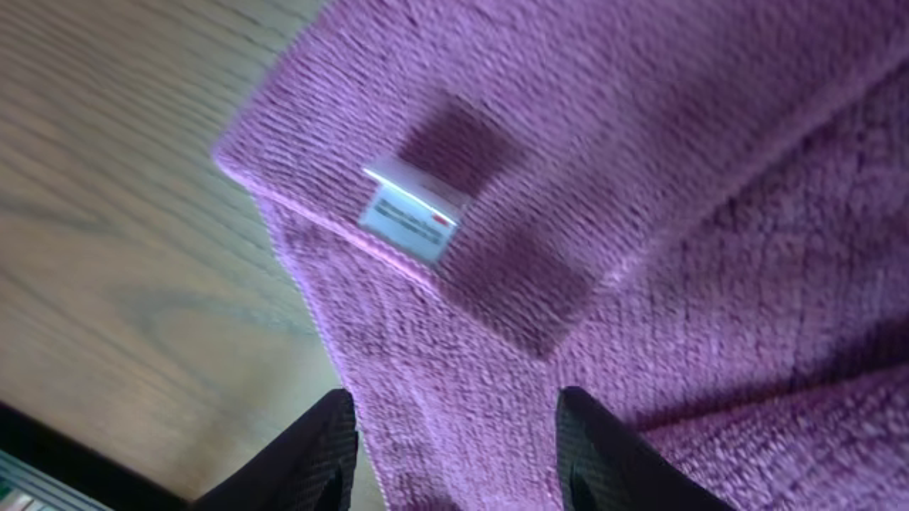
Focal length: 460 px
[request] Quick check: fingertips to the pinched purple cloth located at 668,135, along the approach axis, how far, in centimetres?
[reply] That'd be 2.1 cm.
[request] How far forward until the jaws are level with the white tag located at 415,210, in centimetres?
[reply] 3.3 cm forward.
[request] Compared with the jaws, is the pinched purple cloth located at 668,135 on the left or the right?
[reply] The answer is right.
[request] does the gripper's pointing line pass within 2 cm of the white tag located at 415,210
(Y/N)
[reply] N
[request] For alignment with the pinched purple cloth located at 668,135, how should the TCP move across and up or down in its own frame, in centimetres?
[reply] Shift 4.3 cm right and 5.5 cm up.
